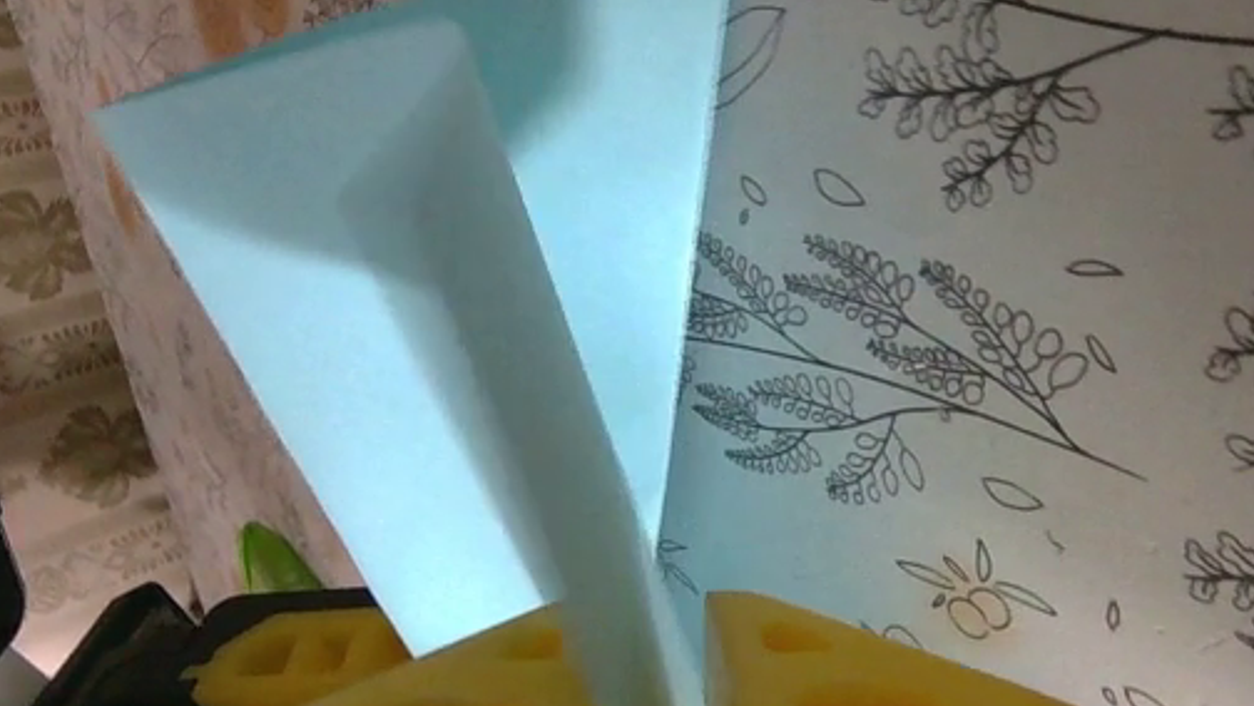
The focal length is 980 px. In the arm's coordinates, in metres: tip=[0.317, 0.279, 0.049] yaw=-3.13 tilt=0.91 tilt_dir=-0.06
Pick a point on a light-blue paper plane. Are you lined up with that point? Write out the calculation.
Light-blue paper plane: at (424, 207)
Spot straight below the gripper: (661, 640)
Error right in the image ≈ -0.035 m
Error up in the image ≈ 0.036 m
Image right, in the arm's axes = (cos(yaw), sin(yaw)) = (cos(-3.13), sin(-3.13)) = (-1.000, -0.012)
Image up, in the arm's axes = (-sin(yaw), cos(yaw)) = (0.012, -1.000)
Move = error right * image right + error up * image up = -0.035 * (-1.000, -0.012) + 0.036 * (0.012, -1.000) = (0.035, -0.036) m
Target = tip + move = (0.317, 0.279) + (0.035, -0.036) = (0.352, 0.243) m
Distance to move = sqrt(0.035^2 + (-0.036)^2) = 0.050 m
Lined up (within 0.02 m)? 0.050 >= 0.02, so no
